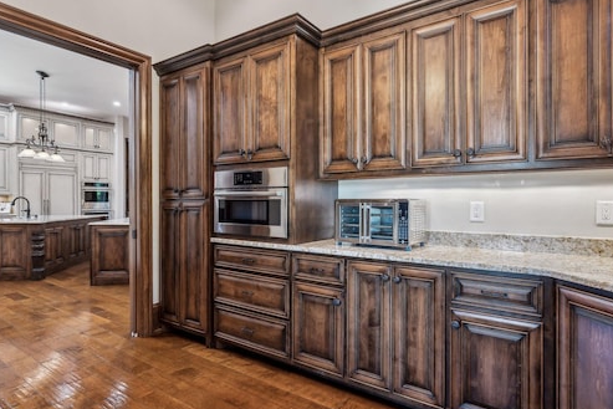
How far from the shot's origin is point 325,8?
9.83 feet

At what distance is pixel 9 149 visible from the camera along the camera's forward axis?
23.6 feet

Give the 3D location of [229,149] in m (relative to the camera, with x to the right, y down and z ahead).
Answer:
(-0.59, -0.42, 2.82)

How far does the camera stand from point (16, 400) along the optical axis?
212 cm

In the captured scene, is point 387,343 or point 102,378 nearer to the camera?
point 387,343

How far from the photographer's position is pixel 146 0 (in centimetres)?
317

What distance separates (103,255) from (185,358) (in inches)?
115

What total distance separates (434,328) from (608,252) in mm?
1003

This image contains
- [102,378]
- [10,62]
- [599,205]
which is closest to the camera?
[599,205]

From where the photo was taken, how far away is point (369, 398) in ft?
7.00

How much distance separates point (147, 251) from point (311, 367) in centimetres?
171

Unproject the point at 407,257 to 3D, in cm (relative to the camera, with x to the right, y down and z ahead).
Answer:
(53, 28, 191)

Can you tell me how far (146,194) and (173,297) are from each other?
90cm

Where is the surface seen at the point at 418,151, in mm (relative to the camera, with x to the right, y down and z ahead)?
(680, -324, 2221)

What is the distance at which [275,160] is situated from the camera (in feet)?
8.35

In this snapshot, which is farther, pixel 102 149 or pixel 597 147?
pixel 102 149

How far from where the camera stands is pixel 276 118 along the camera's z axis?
2531 millimetres

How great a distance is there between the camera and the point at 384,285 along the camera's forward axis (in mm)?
2004

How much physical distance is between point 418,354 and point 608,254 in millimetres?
1123

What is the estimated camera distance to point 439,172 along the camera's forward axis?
2.18 m

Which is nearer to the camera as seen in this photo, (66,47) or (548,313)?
(548,313)

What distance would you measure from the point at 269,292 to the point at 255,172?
0.85 metres

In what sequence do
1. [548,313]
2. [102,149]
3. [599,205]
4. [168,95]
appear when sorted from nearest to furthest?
[548,313], [599,205], [168,95], [102,149]
